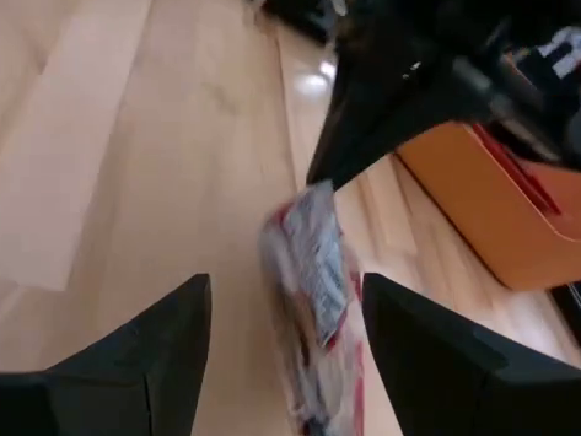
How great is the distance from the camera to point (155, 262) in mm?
199

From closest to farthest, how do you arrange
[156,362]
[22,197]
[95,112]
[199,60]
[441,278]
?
[156,362]
[22,197]
[95,112]
[199,60]
[441,278]

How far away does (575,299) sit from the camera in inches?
19.37

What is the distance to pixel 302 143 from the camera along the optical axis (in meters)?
0.356

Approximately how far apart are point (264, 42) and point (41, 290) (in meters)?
0.355

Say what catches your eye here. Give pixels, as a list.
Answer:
- bag (313, 273)

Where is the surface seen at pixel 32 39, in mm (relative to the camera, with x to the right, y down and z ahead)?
(-160, -110, 231)

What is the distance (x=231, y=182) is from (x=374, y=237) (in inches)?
5.36

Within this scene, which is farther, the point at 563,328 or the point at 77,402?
the point at 563,328

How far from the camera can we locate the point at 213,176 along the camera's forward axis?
26.1 cm

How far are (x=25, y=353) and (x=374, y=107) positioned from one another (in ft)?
0.560

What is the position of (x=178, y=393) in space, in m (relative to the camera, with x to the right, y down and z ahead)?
(-0.021, 0.032, 0.071)

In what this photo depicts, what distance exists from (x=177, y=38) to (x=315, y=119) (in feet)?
0.482

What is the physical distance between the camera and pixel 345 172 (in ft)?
0.607

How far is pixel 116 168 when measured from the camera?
0.216 meters

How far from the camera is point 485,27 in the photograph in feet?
0.505

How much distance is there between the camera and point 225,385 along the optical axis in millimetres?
185

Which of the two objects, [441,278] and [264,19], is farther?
[264,19]
